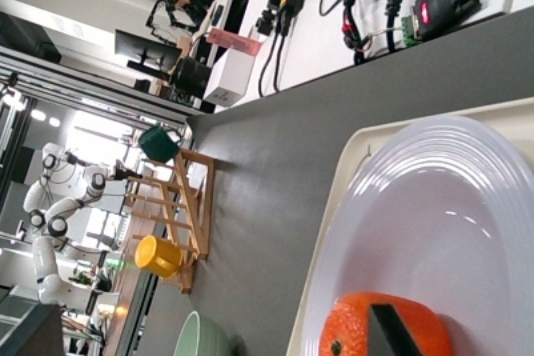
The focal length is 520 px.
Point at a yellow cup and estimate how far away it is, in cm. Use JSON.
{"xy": [159, 256], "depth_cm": 100.2}
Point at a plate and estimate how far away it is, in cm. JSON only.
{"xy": [442, 224], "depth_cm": 31.6}
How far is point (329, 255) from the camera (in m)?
0.40
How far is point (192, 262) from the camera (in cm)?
105.3
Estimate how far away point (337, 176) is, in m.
0.47
